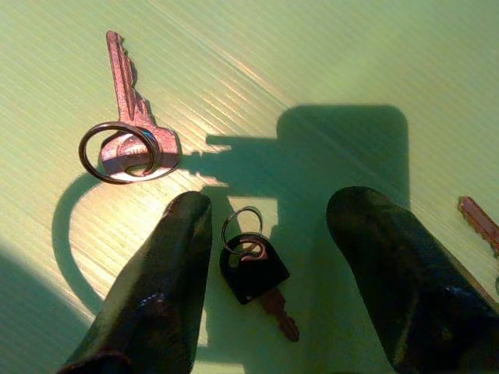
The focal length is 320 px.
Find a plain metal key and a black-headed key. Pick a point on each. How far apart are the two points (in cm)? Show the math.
Plain metal key: at (129, 118), depth ≈ 11.0 cm
Black-headed key: at (254, 269), depth ≈ 10.9 cm
Difference in the image plane ≈ 6.9 cm
Depth difference = 11.0 − 10.9 = 0.1 cm
Distance = √(difference in the image plane² + depth difference²) = √(6.9² + 0.1²) = 6.9 cm
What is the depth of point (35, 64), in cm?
11.4
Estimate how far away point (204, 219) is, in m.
0.095
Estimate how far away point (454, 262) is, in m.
0.062
